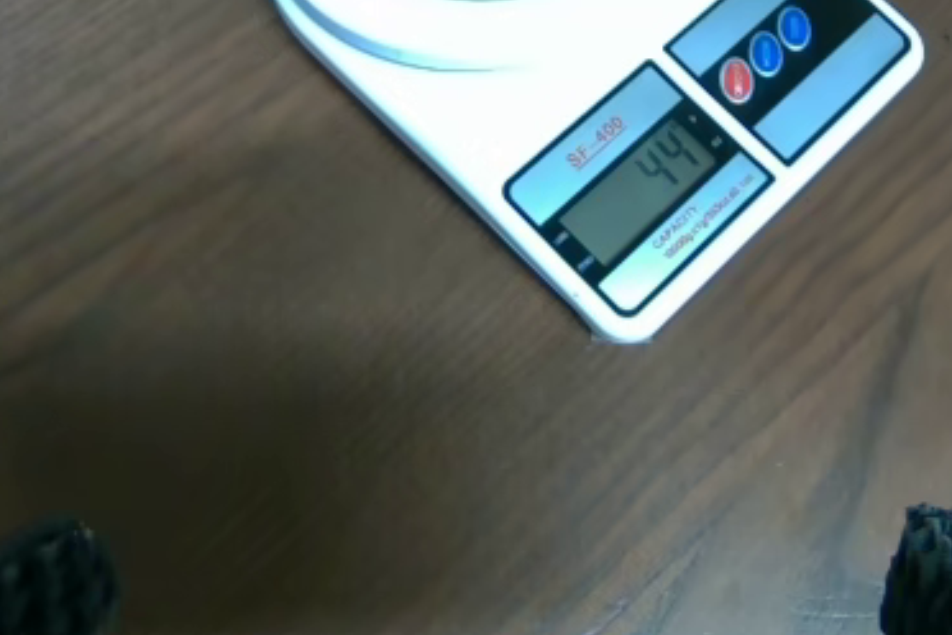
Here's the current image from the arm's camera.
Would the test x > width / 2 evaluate to true for the scale at (x=628, y=106)?
A) no B) yes
B
If you covered the left half of this photo with your hand, would most of the display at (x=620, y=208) still be visible?
A) yes B) no
A
